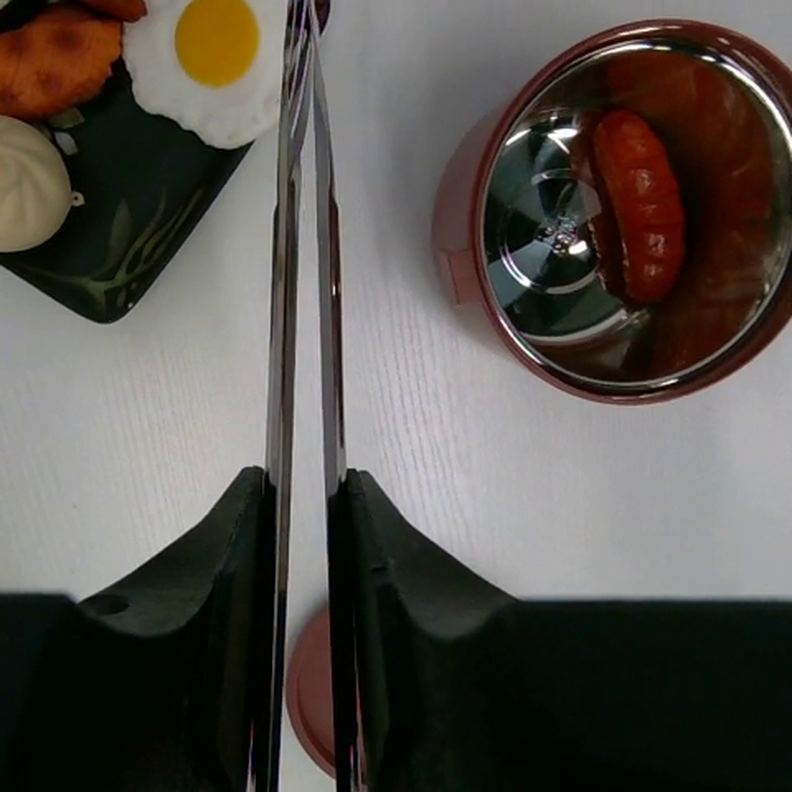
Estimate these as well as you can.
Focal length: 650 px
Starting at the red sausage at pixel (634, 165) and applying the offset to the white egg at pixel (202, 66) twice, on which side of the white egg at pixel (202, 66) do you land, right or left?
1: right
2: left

2

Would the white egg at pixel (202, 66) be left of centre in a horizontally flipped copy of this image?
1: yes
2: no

2

